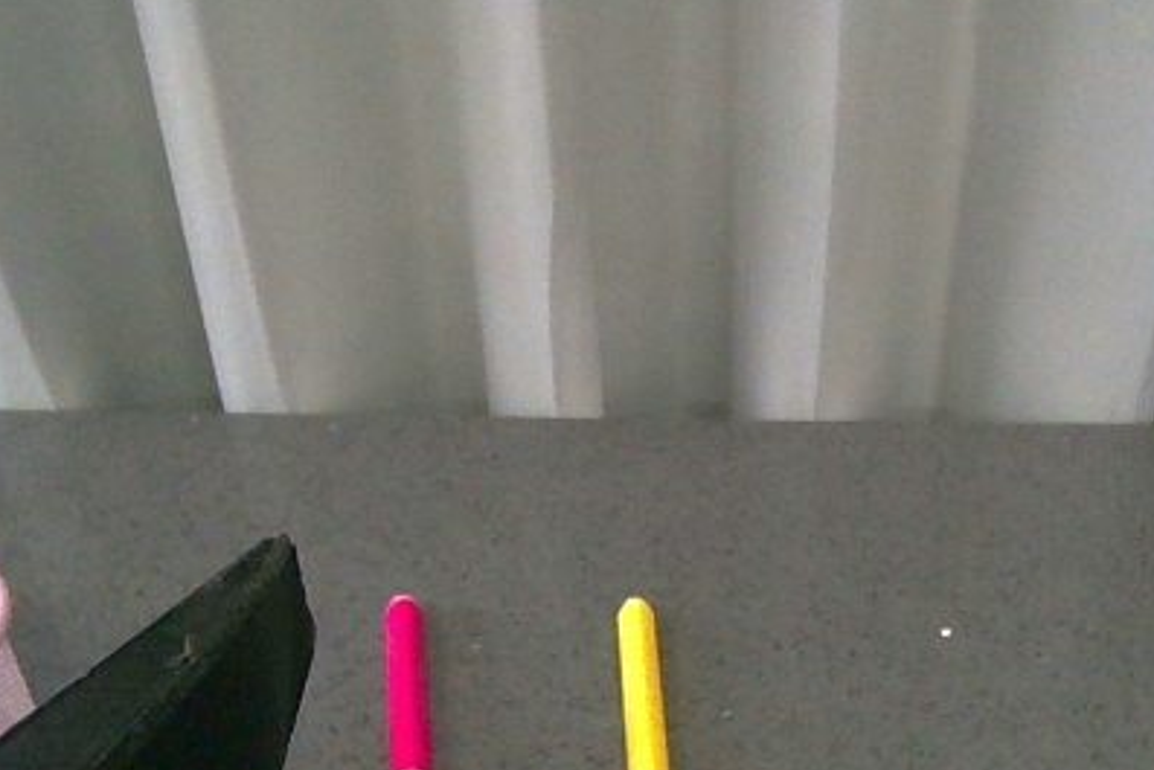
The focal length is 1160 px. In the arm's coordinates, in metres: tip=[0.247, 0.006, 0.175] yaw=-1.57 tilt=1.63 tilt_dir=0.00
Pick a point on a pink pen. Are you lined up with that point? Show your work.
Pink pen: pixel (408, 669)
Where the gripper would land if it went straight down: below the image
Offset right in the image ≈ -0.121 m
Offset up in the image ≈ 0.274 m
Image right, in the arm's axes = (cos(yaw), sin(yaw)) = (cos(-1.57), sin(-1.57)) = (0.001, -1.000)
Image up, in the arm's axes = (-sin(yaw), cos(yaw)) = (1.000, 0.001)
Move = offset right × image right + offset up × image up = -0.121 × (0.001, -1.000) + 0.274 × (1.000, 0.001) = (0.274, 0.121) m
Target = tip + move = (0.247, 0.006) + (0.274, 0.121) = (0.521, 0.127) m
Distance to move = √(0.274² + 0.121²) = 0.300 m
Lined up (within 0.02 m)? 0.300 ≥ 0.02, so no
